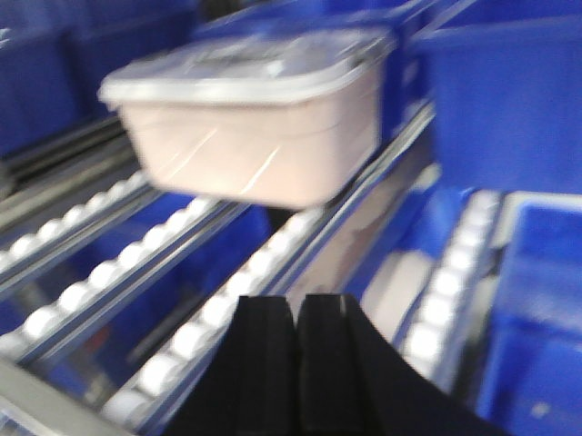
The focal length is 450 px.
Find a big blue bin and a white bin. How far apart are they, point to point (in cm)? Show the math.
Big blue bin: pixel (401, 17), depth ≈ 57.6 cm
White bin: pixel (253, 120), depth ≈ 45.7 cm
Gap in the image plane ≈ 23.4 cm
Depth gap = 57.6 − 45.7 = 11.9 cm
Straight-line distance = √(gap in the image plane² + depth gap²) = √(23.4² + 11.9²) = 26.3 cm
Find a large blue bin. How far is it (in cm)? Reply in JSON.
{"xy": [504, 58], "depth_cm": 41.6}
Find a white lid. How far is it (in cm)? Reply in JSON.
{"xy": [165, 76], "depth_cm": 50.0}
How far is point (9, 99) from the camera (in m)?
0.812
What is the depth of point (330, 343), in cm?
9.7
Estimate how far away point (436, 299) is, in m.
0.373
